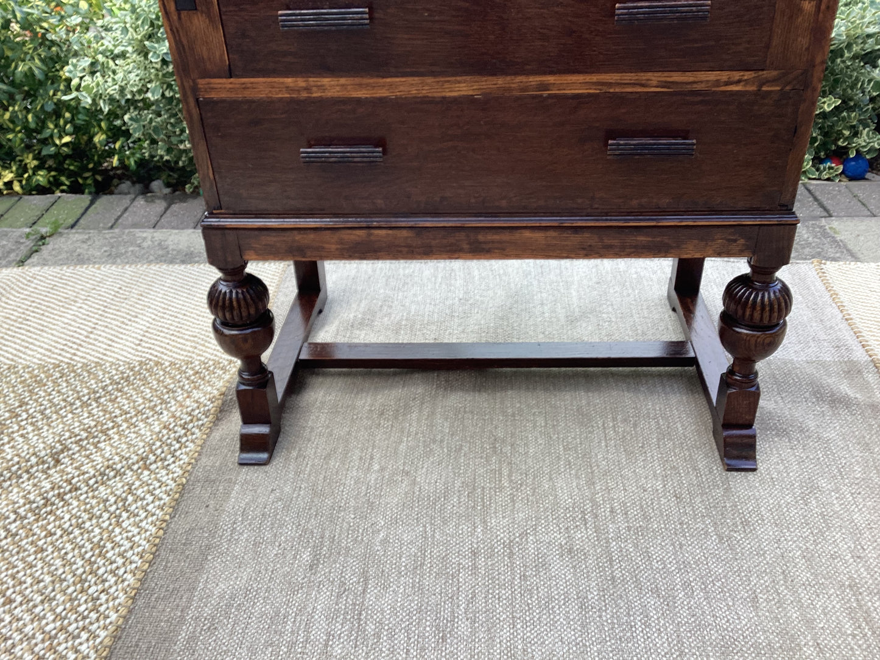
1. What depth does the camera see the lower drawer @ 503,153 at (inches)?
About 53.5 inches from the camera.
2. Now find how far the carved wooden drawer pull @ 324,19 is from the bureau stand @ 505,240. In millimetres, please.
Straight line: 357 millimetres.
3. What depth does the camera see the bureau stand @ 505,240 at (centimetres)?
142.1 centimetres from the camera.
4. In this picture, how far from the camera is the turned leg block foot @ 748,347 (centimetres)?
I'd say 148.2 centimetres.
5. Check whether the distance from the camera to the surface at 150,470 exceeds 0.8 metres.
yes
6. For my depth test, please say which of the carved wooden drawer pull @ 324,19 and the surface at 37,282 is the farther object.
That's the surface at 37,282.
